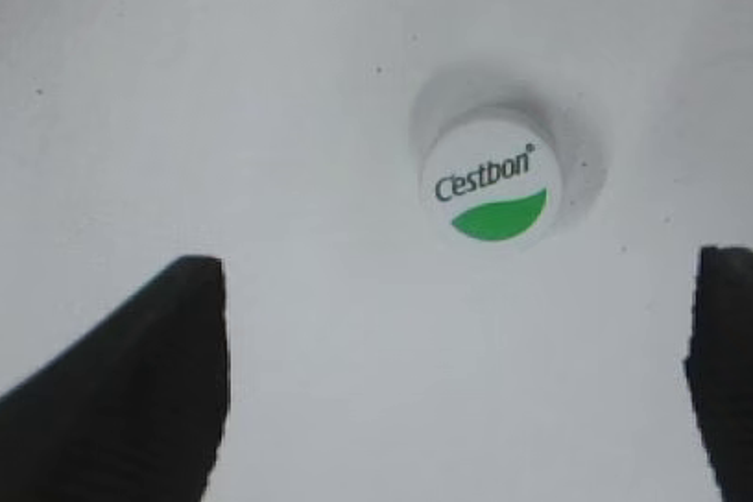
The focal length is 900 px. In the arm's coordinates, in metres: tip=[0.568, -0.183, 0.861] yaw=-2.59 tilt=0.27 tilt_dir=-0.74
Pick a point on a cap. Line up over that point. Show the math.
Cap: at (493, 181)
Spot straight below the gripper: (479, 210)
Offset right in the picture ≈ 0.002 m
Offset up in the picture ≈ 0.006 m
Picture right, in the arm's axes = (cos(yaw), sin(yaw)) = (cos(-2.59), sin(-2.59)) = (-0.852, -0.524)
Picture up, in the arm's axes = (-sin(yaw), cos(yaw)) = (0.524, -0.852)
Move = offset right · picture right + offset up · picture up = 0.002 · (-0.852, -0.524) + 0.006 · (0.524, -0.852) = (0.001, -0.006) m
Target = tip + move = (0.568, -0.183) + (0.001, -0.006) = (0.569, -0.189) m
Length of the move = √(0.001² + (-0.006)²) = 0.006 m
Lined up already (within 0.02 m)? 0.006 < 0.02, so yes
